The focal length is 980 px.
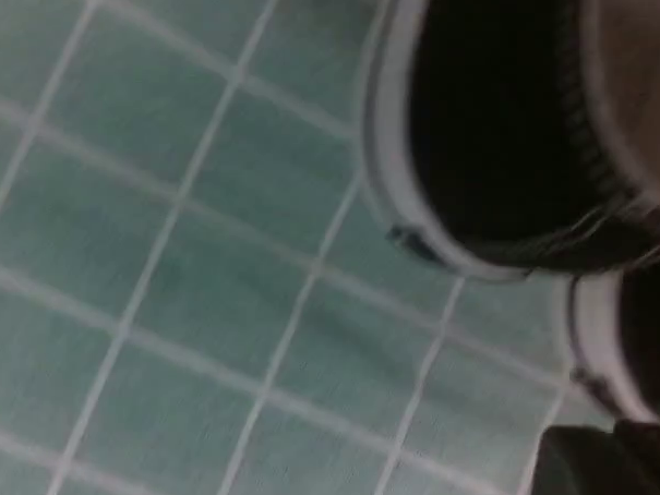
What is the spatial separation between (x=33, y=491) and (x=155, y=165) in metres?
0.101

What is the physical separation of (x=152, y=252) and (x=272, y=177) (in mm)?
43

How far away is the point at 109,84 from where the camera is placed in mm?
279

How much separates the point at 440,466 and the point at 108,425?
0.108 m

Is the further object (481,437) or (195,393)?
(481,437)

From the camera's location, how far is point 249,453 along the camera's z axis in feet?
0.977

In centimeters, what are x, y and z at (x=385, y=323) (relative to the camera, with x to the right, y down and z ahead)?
(1.7, 2.4, 31.3)

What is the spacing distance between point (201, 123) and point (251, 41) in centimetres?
2.9

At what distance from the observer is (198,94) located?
0.289 m

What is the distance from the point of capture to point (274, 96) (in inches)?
11.70

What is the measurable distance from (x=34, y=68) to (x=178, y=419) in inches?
4.34

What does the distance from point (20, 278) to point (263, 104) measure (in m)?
0.089

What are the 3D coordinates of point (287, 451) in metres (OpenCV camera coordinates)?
(-0.013, 0.063, 0.302)

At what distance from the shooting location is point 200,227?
29.1cm

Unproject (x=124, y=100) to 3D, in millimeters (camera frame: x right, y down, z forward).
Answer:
(-59, -43, 281)

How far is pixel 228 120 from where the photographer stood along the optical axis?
293 millimetres

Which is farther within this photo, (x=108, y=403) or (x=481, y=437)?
(x=481, y=437)

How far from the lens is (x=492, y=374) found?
0.327 metres

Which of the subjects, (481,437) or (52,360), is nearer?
(52,360)

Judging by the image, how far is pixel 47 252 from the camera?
27.5 cm

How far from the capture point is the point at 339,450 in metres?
0.308
